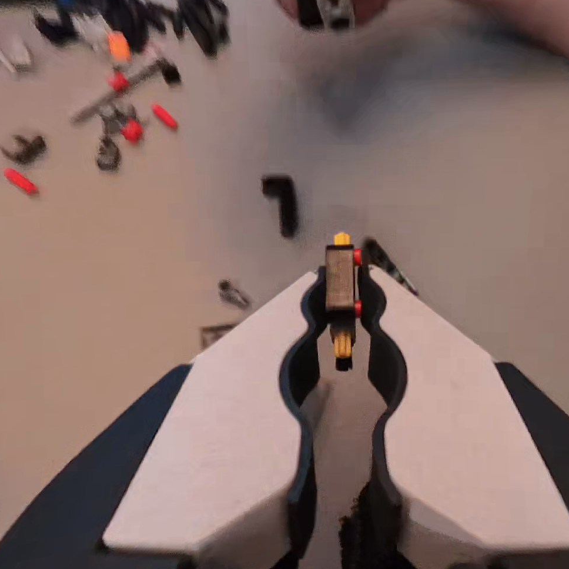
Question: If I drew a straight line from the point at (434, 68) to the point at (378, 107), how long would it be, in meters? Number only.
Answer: 0.052

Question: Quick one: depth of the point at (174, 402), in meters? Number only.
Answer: 0.087

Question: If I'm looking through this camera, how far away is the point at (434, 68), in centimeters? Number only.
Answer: 29.7

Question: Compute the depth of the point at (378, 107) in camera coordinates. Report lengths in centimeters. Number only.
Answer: 28.0

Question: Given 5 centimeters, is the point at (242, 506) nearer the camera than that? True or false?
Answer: false

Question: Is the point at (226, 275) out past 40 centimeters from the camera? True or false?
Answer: false

